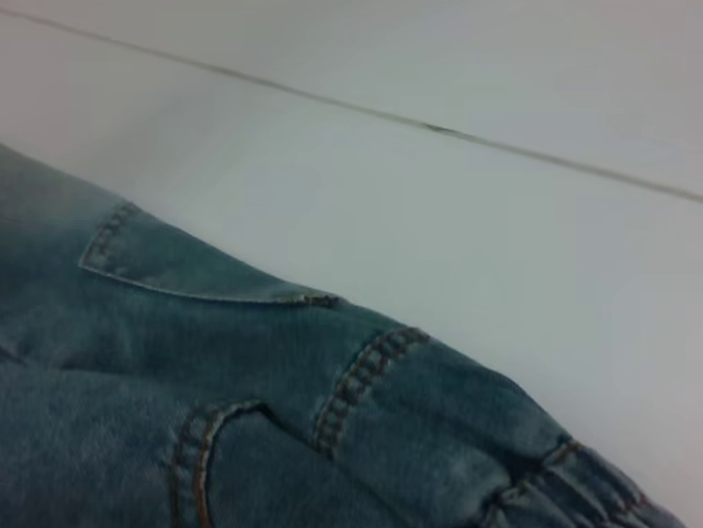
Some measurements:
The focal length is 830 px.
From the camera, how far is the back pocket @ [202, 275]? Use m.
0.325 meters

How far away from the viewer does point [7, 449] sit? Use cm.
24.5 centimeters

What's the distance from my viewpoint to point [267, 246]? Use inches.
14.5 inches

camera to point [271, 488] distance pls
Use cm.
23.6 centimeters

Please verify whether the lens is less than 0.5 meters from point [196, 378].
yep

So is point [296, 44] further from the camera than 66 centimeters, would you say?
nope

